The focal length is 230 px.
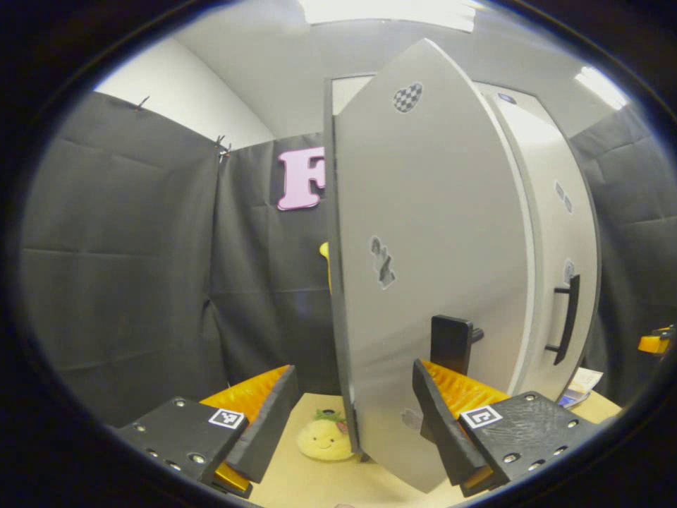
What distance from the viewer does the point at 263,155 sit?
3.195ft

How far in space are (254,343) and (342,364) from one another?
27.37 inches

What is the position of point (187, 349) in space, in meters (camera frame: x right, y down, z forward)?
(-0.613, 0.425, 0.671)

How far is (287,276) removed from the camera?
89.1cm

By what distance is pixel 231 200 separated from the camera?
964 mm

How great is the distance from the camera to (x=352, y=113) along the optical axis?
1.056 ft

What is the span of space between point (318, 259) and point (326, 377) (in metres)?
0.58

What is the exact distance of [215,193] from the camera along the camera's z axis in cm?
98.7

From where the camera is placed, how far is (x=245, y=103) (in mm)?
1635

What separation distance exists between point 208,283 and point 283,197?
0.55m

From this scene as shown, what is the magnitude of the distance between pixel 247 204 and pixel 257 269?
336mm

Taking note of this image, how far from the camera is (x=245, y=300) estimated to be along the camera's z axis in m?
0.90

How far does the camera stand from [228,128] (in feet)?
4.74

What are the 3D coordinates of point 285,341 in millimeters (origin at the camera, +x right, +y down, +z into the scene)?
(-226, 414, 867)

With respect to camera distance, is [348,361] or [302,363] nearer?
[348,361]

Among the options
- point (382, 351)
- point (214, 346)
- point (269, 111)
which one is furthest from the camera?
point (269, 111)

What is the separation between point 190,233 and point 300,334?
26.62 inches

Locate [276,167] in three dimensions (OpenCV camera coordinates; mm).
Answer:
(-297, -457, 957)

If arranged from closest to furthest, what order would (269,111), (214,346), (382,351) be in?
(382,351), (214,346), (269,111)

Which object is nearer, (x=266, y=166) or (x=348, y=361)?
(x=348, y=361)

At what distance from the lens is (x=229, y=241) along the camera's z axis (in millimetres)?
938

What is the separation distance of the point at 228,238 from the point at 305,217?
1.240ft

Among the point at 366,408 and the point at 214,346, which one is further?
the point at 214,346
